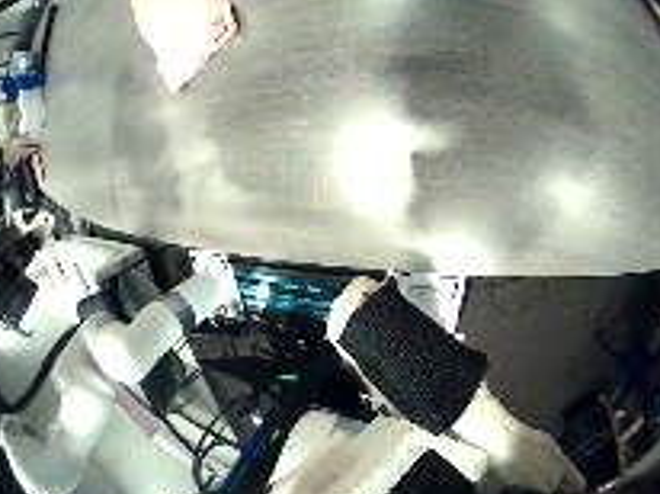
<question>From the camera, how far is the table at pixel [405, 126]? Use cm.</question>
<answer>24.2cm</answer>
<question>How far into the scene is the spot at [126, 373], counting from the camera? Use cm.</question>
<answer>28.7cm</answer>
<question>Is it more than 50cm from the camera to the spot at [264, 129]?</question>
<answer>no</answer>
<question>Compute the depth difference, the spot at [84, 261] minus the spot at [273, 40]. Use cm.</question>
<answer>119.0cm</answer>
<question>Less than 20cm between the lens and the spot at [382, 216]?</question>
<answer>no</answer>
